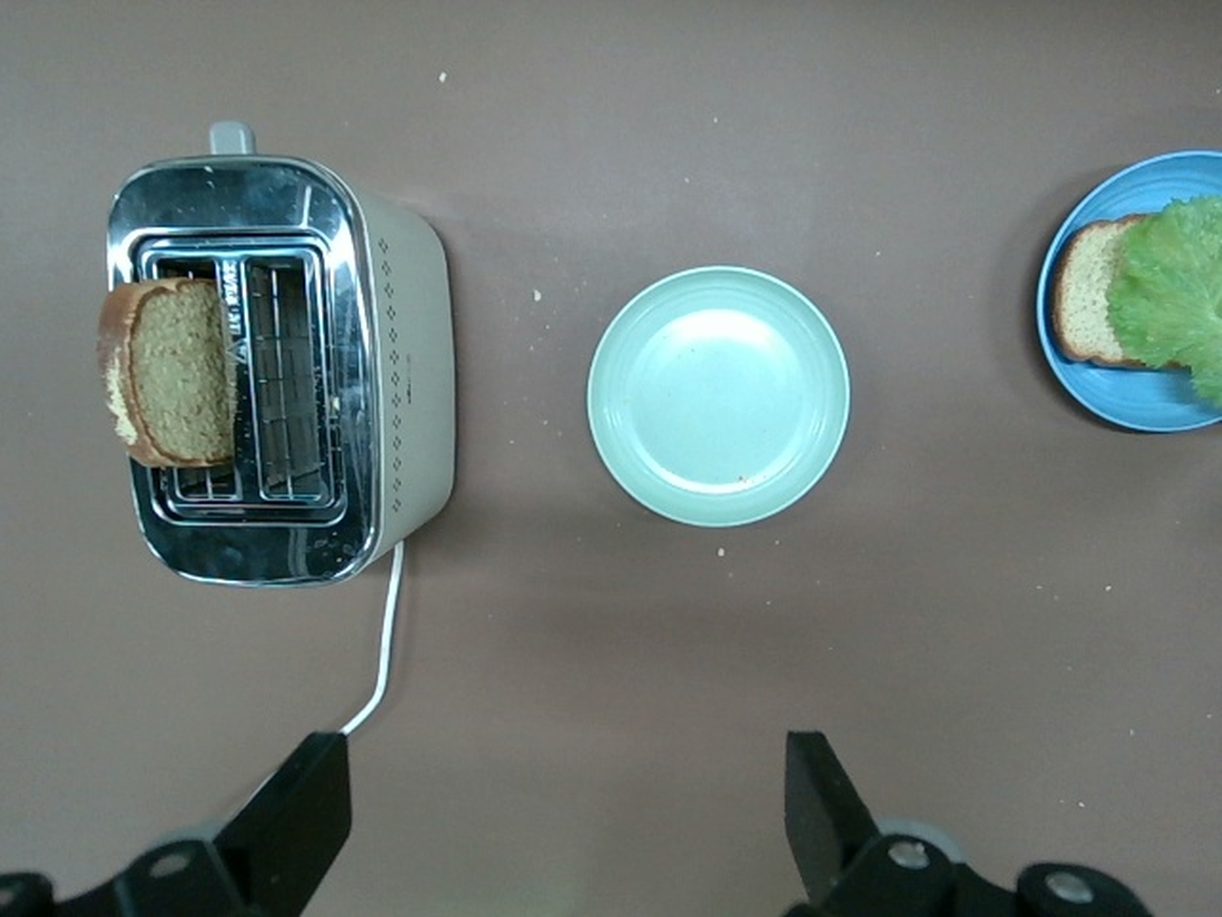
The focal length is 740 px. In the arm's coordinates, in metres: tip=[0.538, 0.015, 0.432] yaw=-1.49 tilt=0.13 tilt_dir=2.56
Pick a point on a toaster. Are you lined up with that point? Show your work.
Toaster: pixel (329, 272)
Going straight down, the gripper lands at: (647, 442)
Error right in the image: about -0.170 m
Error up in the image: about 0.124 m
Image right, in the arm's axes = (cos(yaw), sin(yaw)) = (cos(-1.49), sin(-1.49)) = (0.081, -0.997)
Image up, in the arm's axes = (-sin(yaw), cos(yaw)) = (0.997, 0.081)
Move = error right * image right + error up * image up = -0.170 * (0.081, -0.997) + 0.124 * (0.997, 0.081) = (0.110, 0.180) m
New position = tip + move = (0.538, 0.015) + (0.110, 0.180) = (0.648, 0.195) m
Length of the move = sqrt(0.110^2 + 0.180^2) = 0.211 m
Lined up (within 0.02 m)? 0.211 >= 0.02, so no
